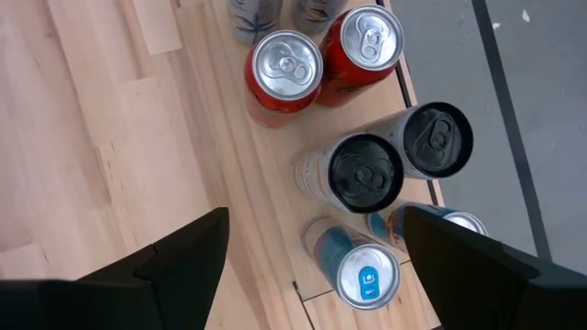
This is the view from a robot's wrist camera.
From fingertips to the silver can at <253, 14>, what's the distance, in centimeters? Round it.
Approx. 23 cm

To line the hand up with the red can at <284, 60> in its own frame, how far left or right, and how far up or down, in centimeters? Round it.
2 cm left and 5 cm up

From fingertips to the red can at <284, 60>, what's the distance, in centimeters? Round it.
Approx. 16 cm

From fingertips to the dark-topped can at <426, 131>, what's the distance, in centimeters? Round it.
Approx. 14 cm

